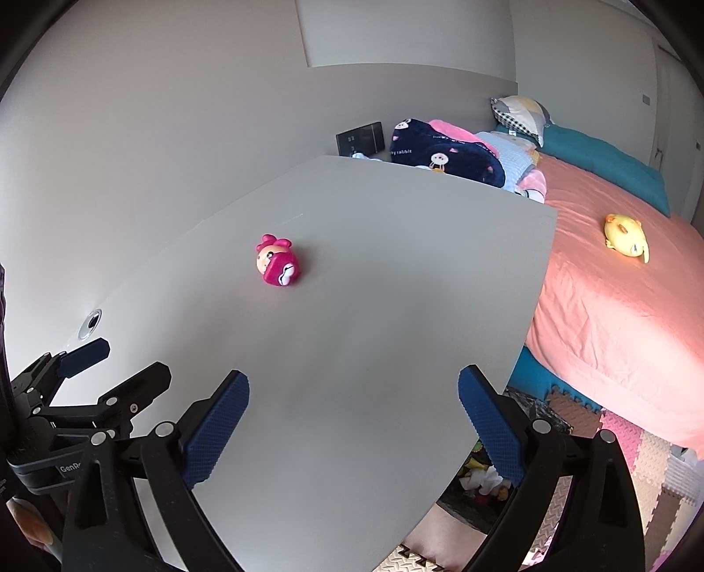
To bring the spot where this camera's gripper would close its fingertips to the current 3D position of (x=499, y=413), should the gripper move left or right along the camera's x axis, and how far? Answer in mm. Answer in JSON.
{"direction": "right", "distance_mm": 46}

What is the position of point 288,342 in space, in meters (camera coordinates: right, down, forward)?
(-0.051, 0.035, 0.212)

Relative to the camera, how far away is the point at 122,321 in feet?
0.864

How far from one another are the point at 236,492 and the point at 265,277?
17.7 centimetres

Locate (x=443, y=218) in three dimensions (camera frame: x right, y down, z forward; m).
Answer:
(0.110, -0.097, 0.306)

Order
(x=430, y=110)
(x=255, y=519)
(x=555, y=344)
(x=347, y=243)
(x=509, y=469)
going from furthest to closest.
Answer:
(x=430, y=110), (x=555, y=344), (x=347, y=243), (x=255, y=519), (x=509, y=469)

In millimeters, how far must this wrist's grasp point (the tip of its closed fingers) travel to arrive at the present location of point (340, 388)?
57

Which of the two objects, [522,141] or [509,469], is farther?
[522,141]

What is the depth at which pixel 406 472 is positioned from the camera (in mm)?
134

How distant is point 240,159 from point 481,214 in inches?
16.16

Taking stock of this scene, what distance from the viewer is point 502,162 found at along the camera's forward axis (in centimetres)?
70.8

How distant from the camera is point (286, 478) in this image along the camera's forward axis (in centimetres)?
13.8

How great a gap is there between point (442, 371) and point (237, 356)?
0.161 meters

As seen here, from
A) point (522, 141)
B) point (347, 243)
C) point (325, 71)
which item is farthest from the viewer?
point (522, 141)

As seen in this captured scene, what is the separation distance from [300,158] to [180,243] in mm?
304

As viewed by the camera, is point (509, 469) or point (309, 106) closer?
point (509, 469)

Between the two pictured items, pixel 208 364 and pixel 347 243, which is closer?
pixel 208 364

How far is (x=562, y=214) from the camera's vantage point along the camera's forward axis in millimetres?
745

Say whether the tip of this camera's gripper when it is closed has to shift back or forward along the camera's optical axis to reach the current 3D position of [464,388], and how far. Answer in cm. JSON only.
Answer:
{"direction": "back", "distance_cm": 2.9}

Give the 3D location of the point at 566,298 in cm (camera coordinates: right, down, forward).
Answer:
(61.0, 0.1, 59.9)

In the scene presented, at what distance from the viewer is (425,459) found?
13.7 cm

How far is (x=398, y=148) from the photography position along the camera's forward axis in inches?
24.04

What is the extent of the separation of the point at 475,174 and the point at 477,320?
449 mm

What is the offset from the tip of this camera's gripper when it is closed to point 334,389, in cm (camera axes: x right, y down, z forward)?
(-1.3, 2.6, 5.0)

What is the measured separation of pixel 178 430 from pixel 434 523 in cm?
86.7

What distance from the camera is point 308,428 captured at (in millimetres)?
162

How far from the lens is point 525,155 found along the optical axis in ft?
2.667
